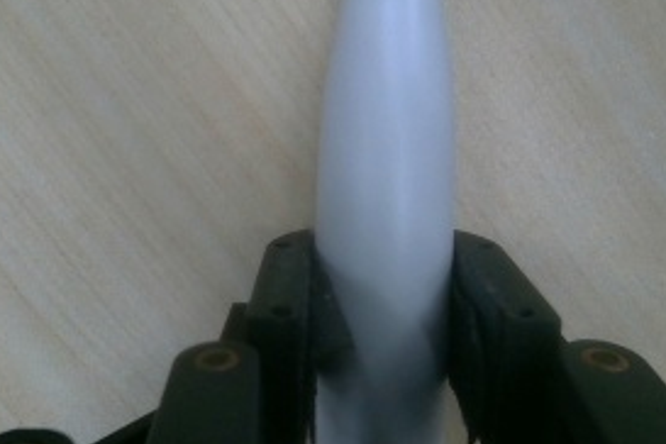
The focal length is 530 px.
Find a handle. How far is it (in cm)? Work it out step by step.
Pixel: (386, 250)
Opposite edges: (315, 236), (452, 236)
Size in pixels = 452 - 315 = 137 px
Physical size: about 2.2 cm
Distance from the camera = focal length * physical size / size in pixels = 530 * 2.2 / 137 = 8.5 cm
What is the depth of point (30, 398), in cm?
12.1
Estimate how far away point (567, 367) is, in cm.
6.6
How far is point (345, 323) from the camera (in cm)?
8.5
